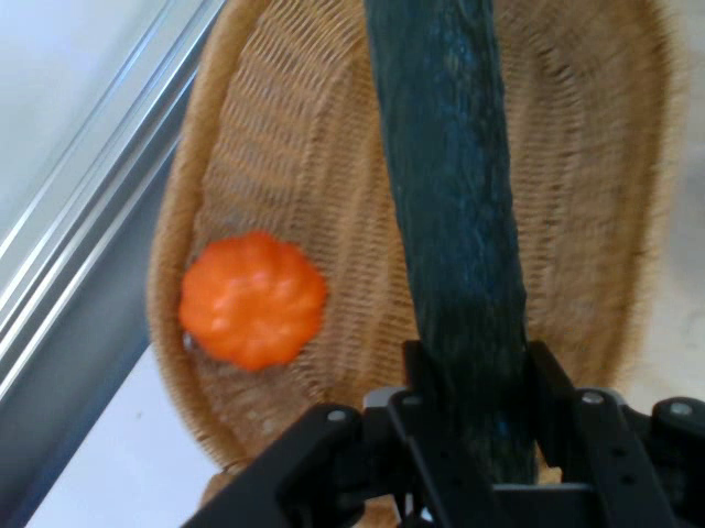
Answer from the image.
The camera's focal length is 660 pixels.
Operator: Is the small orange-red pumpkin near (255, 297) more than 1.5 inches wide, edge to edge?
Robot: Yes
Operator: I need the actual distance from the small orange-red pumpkin near (255, 297) to the cucumber near (452, 209), not the on-screen one. Answer in inches. Roughly is fine. Number only.
Robot: 9
Operator: Of the small orange-red pumpkin near (255, 297) and the cucumber near (452, 209), which is a longer way from the camera?
Robot: small orange-red pumpkin
